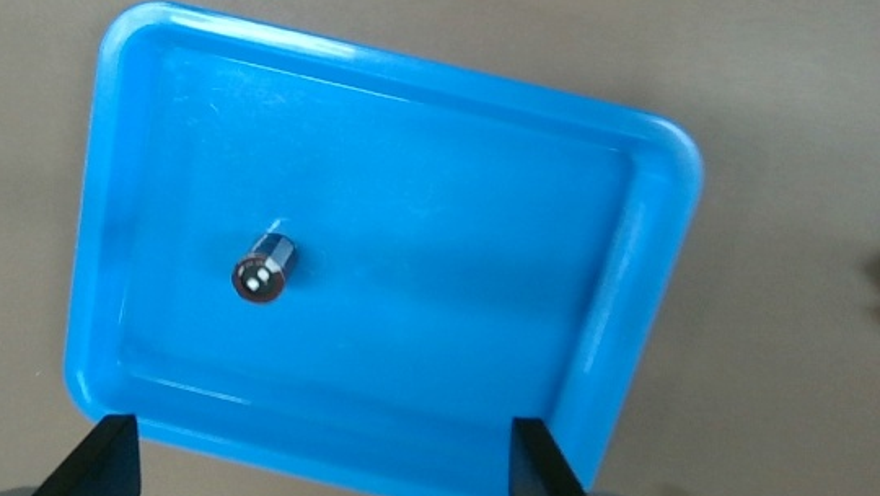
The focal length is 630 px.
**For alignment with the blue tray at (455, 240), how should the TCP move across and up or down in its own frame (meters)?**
0.07 m to the right / 0.03 m up

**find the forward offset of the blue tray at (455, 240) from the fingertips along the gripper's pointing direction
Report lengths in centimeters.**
approx. 22 cm

